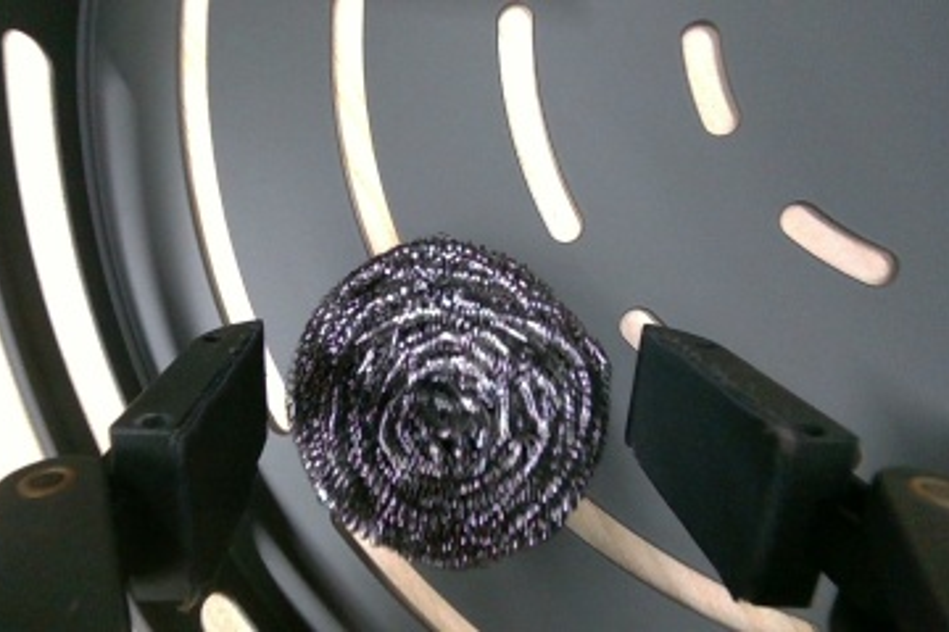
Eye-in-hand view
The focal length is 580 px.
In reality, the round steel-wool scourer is 5 centimeters wide.
